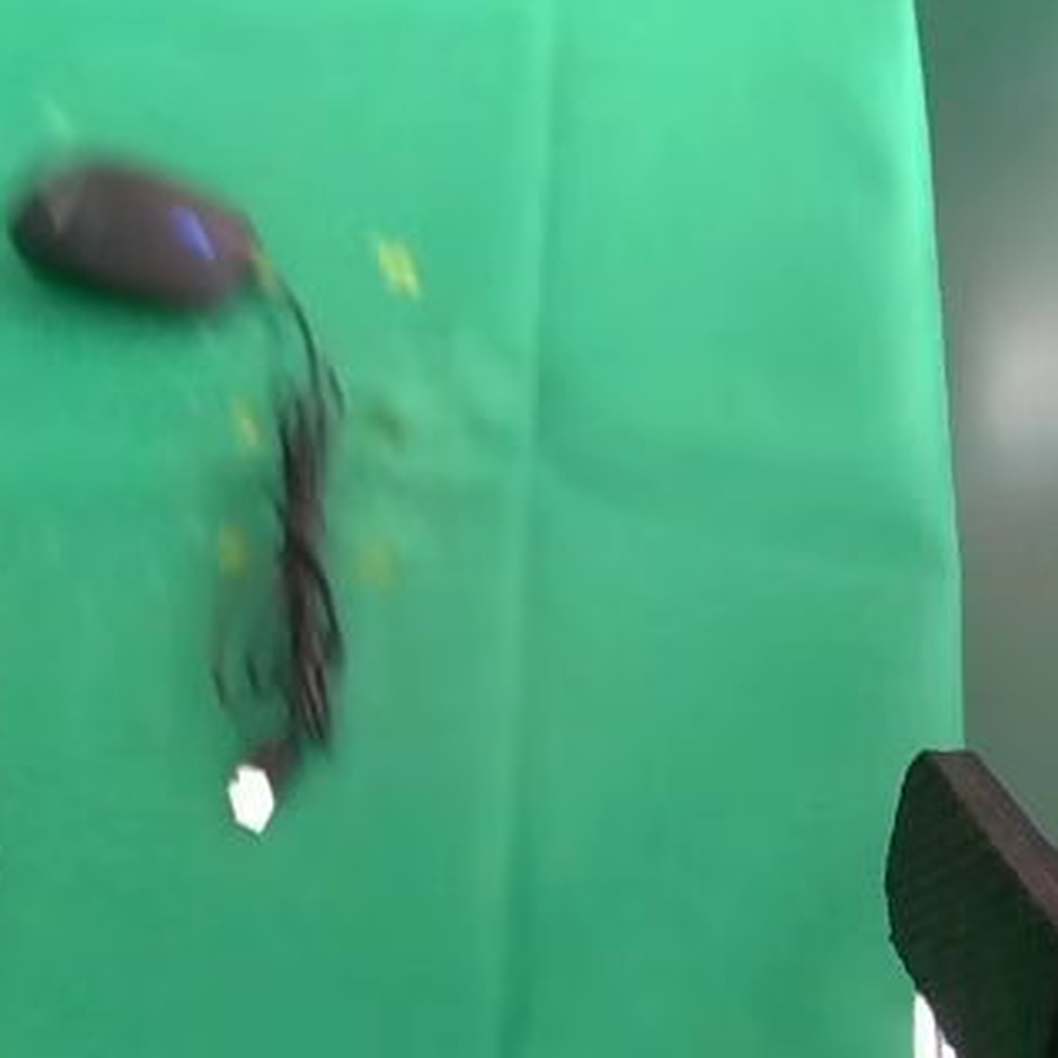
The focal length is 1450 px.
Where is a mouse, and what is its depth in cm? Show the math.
Location: (121, 231)
Endpoints: (21, 198), (255, 275)
Apparent size = sqrt((255 - 21)^2 + (275 - 198)^2) = 246 px
Actual size ≈ 9.8 cm
Depth = focal length * actual size / apparent size = 1450 * 9.8 / 246 = 57.8 cm
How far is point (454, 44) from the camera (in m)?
0.64
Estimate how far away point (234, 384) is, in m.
0.57
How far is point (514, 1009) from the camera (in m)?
0.46
